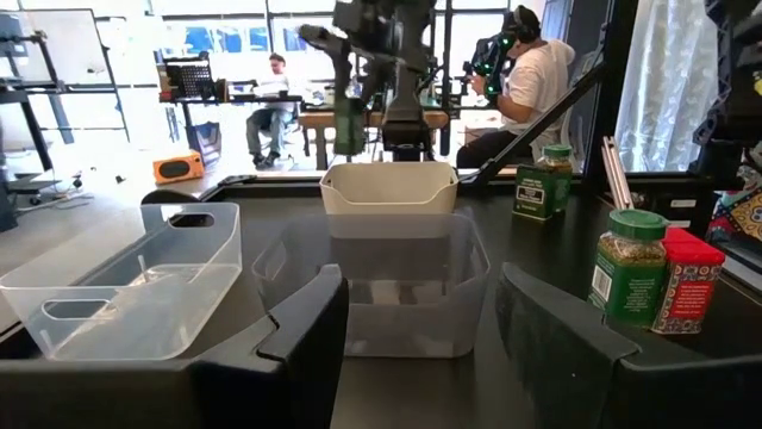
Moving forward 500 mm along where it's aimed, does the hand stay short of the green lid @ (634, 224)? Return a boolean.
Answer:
false
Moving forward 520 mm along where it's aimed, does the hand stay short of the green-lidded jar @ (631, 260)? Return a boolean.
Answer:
false
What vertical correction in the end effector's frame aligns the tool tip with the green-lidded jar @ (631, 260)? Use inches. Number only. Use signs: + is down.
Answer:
4.0
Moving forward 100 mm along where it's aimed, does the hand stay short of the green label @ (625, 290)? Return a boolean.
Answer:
true
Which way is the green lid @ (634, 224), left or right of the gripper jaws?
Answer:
right
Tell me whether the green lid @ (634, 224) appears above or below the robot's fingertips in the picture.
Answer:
above
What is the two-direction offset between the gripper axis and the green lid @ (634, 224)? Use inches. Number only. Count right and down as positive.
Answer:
8.5, 2.7
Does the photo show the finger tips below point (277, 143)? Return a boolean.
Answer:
true
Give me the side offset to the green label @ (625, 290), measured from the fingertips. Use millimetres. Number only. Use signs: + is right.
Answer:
218
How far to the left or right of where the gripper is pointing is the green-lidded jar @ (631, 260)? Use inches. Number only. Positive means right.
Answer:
8.5
